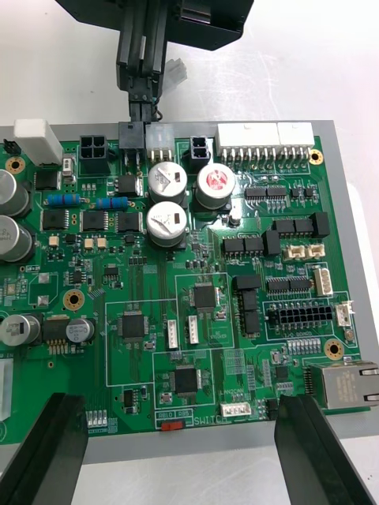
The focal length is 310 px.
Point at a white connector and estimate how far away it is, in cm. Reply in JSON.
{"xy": [323, 279], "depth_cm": 14.8}
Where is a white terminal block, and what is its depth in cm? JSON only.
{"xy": [39, 140], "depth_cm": 13.5}
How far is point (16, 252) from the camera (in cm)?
13.3
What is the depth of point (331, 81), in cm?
37.5
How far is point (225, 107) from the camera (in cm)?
35.4
